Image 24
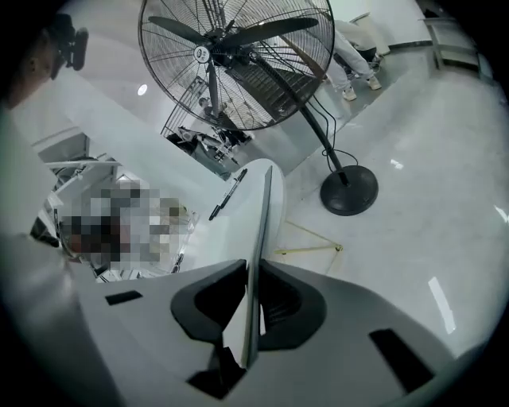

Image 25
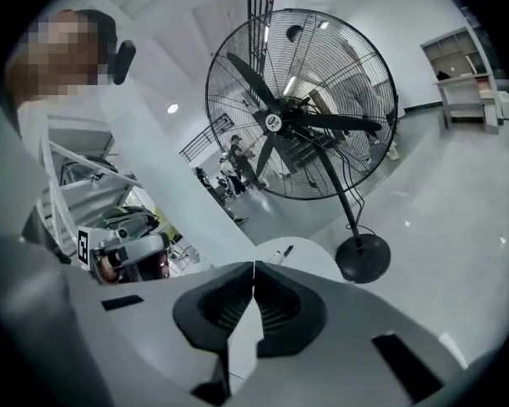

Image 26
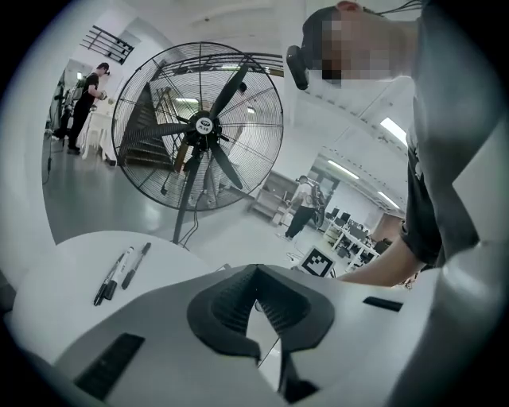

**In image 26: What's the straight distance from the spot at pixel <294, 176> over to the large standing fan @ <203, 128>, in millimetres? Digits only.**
3010

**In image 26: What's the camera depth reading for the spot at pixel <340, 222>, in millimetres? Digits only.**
3393

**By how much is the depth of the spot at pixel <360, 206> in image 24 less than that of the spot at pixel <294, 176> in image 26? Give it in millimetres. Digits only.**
2486

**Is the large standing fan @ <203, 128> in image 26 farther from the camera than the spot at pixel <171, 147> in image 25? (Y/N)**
N.

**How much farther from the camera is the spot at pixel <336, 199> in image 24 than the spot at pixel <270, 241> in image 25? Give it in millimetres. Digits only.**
190

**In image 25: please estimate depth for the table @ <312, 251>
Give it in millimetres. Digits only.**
348

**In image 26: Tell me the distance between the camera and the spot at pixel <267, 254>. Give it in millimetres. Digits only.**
1924

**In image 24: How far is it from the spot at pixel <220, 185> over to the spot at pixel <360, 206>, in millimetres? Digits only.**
937

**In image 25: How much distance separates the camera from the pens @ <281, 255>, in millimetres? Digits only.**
414

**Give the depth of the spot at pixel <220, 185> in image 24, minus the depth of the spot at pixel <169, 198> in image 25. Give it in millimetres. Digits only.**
220

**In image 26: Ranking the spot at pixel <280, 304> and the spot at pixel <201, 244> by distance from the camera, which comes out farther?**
spot at pixel <201, 244>

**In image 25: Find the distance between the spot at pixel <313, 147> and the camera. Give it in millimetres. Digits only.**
473

